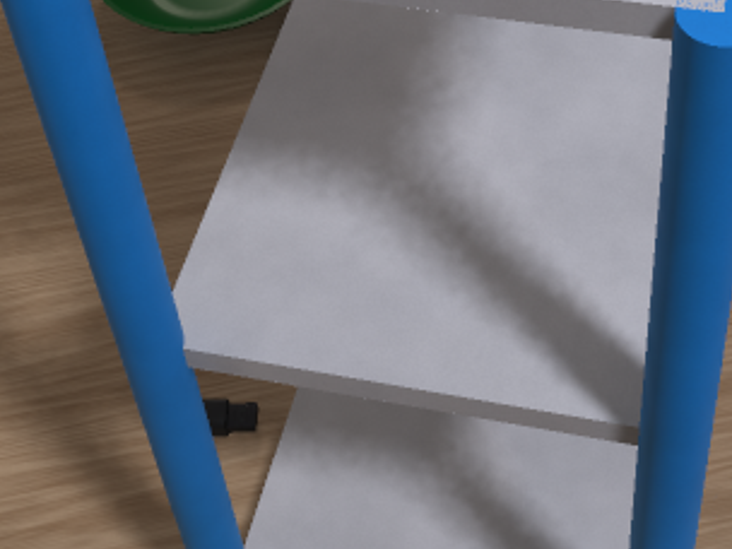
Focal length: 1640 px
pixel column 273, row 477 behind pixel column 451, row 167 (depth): 12.7 cm.
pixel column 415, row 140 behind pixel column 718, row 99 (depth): 20.0 cm.
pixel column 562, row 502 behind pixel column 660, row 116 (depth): 10.3 cm.
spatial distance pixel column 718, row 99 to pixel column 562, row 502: 32.7 cm.
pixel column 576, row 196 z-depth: 52.6 cm.
